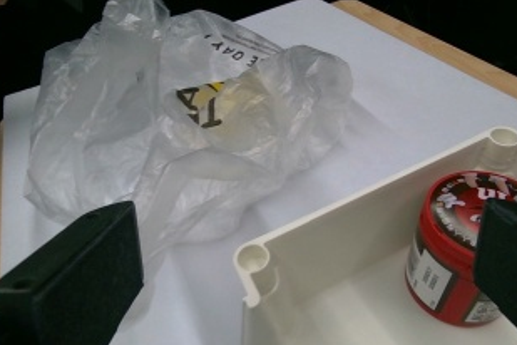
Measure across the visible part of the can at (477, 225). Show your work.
Physical size ≈ 9.3 cm
Edges: (433, 315), (502, 177)
Size in pixels = sqrt((502 - 433)^2 + (315 - 177)^2) = 154 px
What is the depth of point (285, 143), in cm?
30.0
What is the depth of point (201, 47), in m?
0.440
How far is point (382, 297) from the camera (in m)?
0.247
